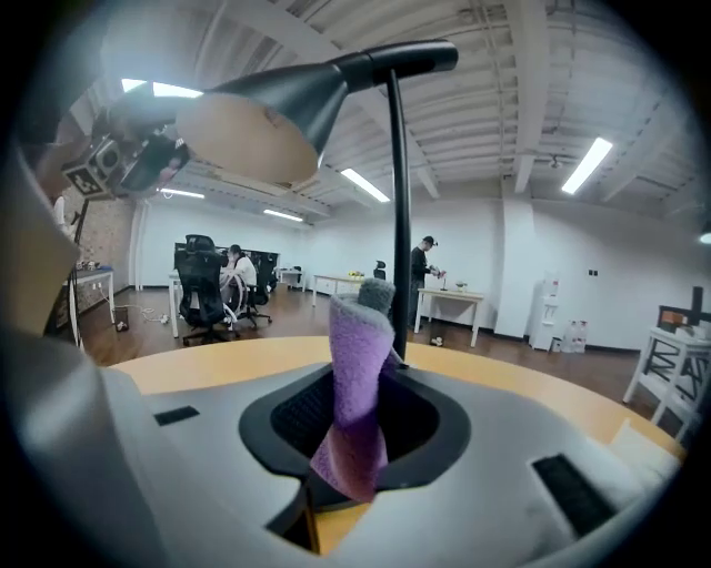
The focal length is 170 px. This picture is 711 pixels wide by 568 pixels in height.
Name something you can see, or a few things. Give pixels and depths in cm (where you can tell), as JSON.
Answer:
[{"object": "shade", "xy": [268, 112]}, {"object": "cloth", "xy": [358, 389], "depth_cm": 8.3}, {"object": "stem", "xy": [399, 223]}]

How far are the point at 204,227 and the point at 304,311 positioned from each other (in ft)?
13.04

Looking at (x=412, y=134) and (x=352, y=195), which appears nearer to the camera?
(x=412, y=134)

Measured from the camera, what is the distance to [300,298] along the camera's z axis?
445.7 centimetres

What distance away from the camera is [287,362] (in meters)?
0.31

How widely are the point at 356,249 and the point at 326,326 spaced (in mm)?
2483

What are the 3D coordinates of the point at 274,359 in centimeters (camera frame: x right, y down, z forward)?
(-17.3, 16.8, 31.3)

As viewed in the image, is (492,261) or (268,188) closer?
(492,261)

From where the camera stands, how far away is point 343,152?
2.45 meters

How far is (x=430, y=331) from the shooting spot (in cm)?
267.8

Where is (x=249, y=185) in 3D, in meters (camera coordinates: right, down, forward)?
(-2.390, -2.109, 3.046)

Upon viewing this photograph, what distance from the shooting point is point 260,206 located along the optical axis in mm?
4665

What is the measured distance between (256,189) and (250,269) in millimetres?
2447

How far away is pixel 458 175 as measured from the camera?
8.400 ft

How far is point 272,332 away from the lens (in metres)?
2.11

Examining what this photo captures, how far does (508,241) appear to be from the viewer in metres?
2.16

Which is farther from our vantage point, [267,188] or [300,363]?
[267,188]

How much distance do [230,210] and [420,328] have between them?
5812 millimetres
